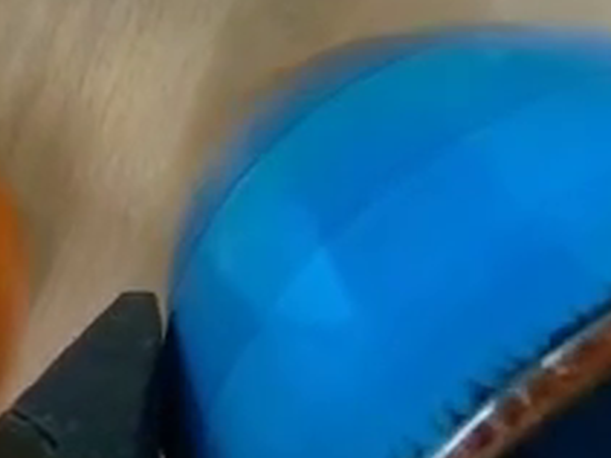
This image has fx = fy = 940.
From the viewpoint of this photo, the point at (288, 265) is 84 mm away.
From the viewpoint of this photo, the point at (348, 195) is 85 mm away.
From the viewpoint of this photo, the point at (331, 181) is 88 mm away.
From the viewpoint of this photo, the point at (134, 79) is 173 mm away.
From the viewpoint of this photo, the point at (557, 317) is 65 mm away.
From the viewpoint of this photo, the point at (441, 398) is 65 mm away.
